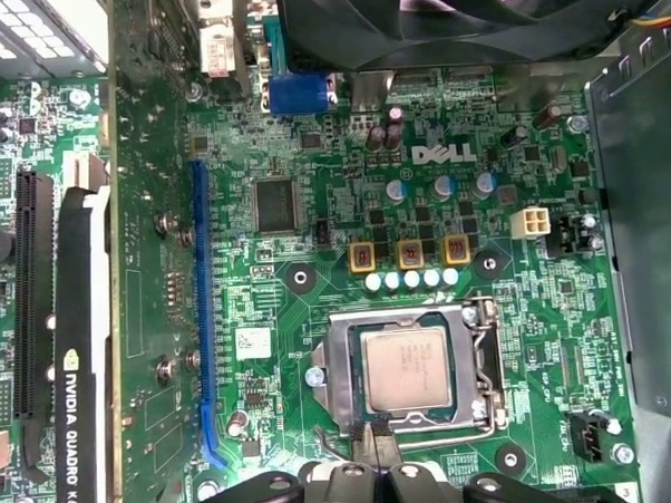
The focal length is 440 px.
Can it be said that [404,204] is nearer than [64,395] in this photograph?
No

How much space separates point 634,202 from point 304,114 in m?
0.14

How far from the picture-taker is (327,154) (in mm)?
179

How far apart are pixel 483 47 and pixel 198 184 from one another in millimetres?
107

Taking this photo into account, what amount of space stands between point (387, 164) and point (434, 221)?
30 millimetres

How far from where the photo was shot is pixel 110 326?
10.1cm

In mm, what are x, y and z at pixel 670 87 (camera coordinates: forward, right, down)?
(152, 117, -57)

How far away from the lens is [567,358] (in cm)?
17.2

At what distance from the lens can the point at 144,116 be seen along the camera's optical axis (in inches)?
4.76

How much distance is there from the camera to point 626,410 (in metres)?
0.17

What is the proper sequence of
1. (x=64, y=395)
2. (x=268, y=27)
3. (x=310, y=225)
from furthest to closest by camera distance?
(x=310, y=225)
(x=268, y=27)
(x=64, y=395)

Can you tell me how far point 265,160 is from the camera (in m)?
0.18

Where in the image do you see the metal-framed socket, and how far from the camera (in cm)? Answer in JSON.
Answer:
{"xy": [337, 374], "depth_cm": 16.5}

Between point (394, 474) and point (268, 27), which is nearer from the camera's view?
point (394, 474)

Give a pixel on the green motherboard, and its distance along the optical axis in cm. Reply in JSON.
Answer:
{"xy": [318, 148], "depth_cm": 18.0}

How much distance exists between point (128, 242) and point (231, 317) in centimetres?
7.1

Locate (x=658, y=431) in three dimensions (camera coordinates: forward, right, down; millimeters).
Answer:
(178, 133, 74)

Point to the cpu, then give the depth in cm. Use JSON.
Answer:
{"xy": [406, 367], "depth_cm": 16.4}

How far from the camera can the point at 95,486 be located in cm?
9.5

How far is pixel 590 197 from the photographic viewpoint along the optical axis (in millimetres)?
177
